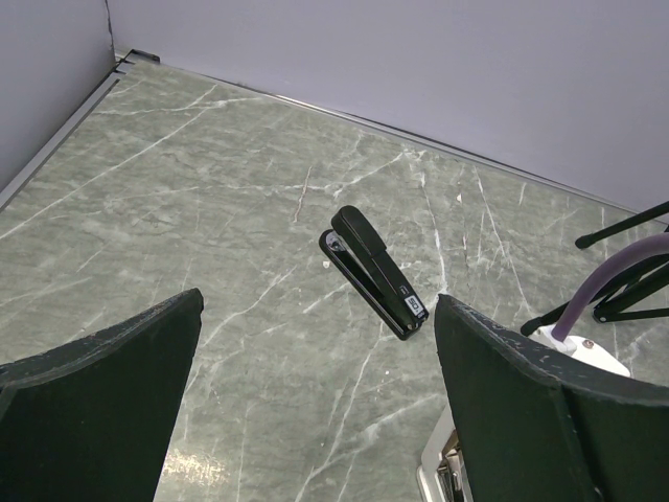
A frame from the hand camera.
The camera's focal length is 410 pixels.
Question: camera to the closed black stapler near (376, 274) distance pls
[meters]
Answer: 0.427 meters

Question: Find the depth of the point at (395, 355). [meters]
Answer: 0.419 meters

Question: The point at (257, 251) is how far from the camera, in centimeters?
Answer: 44.8 centimeters

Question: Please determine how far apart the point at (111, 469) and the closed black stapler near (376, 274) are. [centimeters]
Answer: 35.1 centimeters

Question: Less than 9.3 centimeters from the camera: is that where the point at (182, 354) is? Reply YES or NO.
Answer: NO

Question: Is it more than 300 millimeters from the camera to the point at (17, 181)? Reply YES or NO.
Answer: YES

